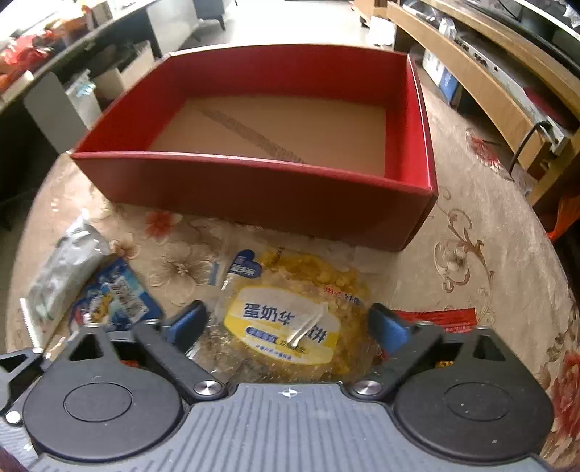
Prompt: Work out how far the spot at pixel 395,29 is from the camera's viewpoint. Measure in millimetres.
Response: Estimated at 604mm.

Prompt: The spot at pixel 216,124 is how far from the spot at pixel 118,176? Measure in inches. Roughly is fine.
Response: approx 5in

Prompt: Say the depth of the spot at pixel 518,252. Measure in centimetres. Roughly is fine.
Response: Around 17cm.

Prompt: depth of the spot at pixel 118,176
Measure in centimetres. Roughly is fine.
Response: Close to 18cm.

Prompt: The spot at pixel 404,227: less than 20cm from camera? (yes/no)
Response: yes

